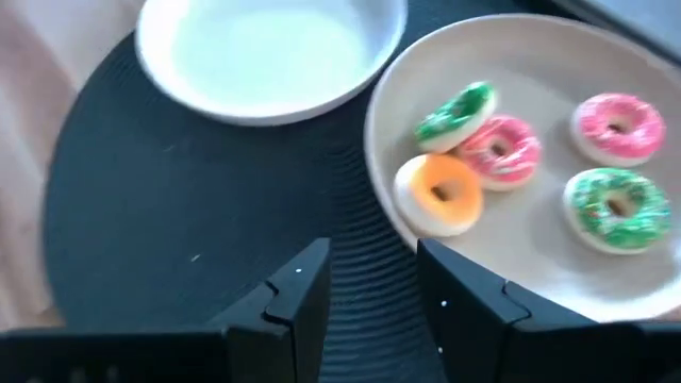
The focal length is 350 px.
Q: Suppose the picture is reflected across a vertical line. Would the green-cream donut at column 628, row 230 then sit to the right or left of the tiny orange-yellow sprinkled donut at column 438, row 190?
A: left
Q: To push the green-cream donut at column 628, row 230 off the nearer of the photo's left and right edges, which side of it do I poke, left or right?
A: left
